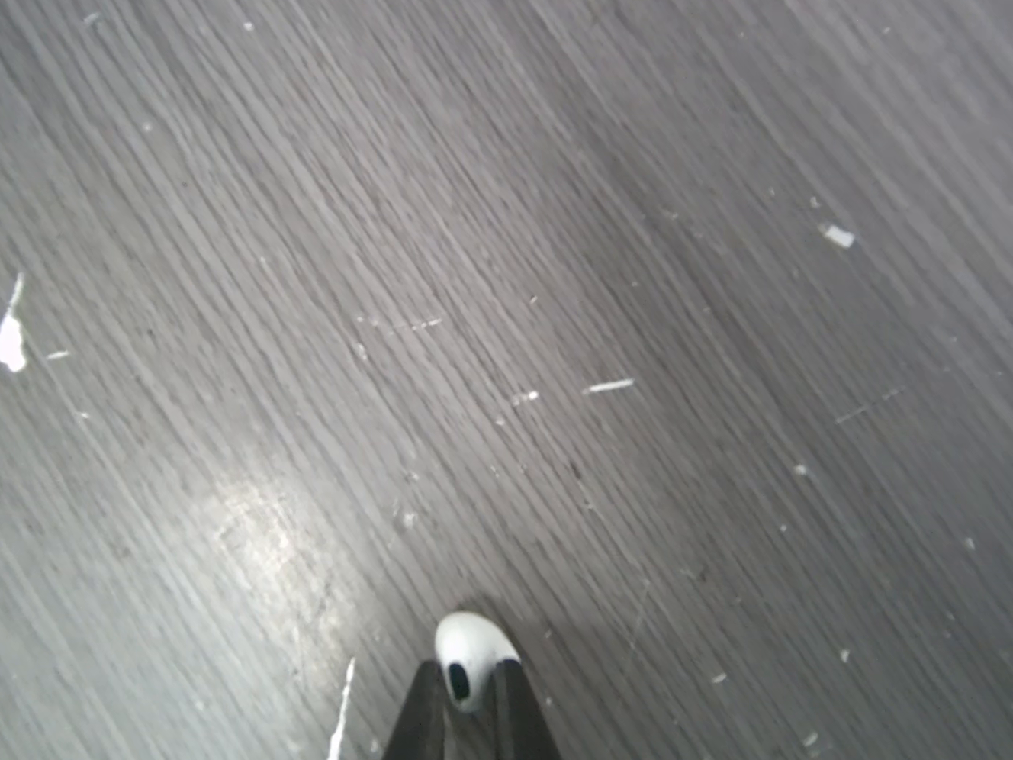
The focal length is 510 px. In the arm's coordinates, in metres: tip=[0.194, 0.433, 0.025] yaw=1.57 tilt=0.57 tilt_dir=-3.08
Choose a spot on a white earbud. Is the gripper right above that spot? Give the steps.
White earbud: at (470, 645)
Going straight down, the gripper lands at: (466, 671)
Gap right in the image: about 0.001 m
Gap up in the image: about 0.005 m
Image right, in the arm's axes = (cos(yaw), sin(yaw)) = (cos(1.57), sin(1.57)) = (0.001, 1.000)
Image up, in the arm's axes = (-sin(yaw), cos(yaw)) = (-1.000, 0.001)
Move = gap right * image right + gap up * image up = 0.001 * (0.001, 1.000) + 0.005 * (-1.000, 0.001) = (-0.005, 0.001) m
New position = tip + move = (0.194, 0.433) + (-0.005, 0.001) = (0.189, 0.434) m
Length of the move = sqrt((-0.005)^2 + 0.001^2) = 0.005 m
Lined up (within 0.02 m)? 0.005 < 0.02, so yes
